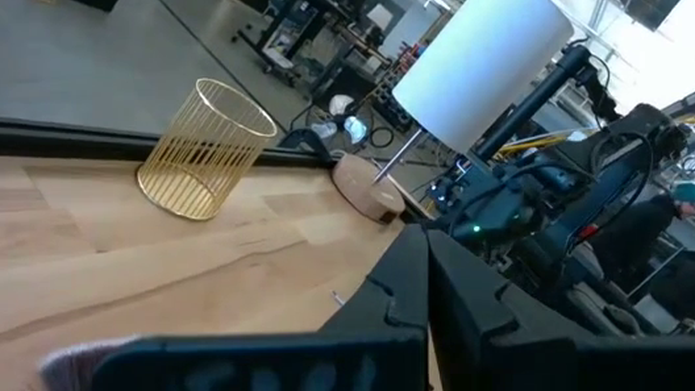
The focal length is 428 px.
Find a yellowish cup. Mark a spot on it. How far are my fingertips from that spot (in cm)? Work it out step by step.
Where the fingertips would meet: at (430, 247), depth ≈ 11.0 cm
Yellowish cup: at (206, 149), depth ≈ 35.8 cm
Forward = object depth - fingertip depth = 35.8 - 11.0 = 24.8 cm
Right of the fingertips ≈ -16.4 cm
Down from the fingertips ≈ -3.9 cm
Total distance = sqrt(forward^2 + right^2 + down^2) = sqrt(24.8^2 + (-16.4)^2 + (-3.9)^2) = 30.0 cm
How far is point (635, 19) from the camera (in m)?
3.414
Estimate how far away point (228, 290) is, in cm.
29.1
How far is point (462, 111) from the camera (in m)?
0.609
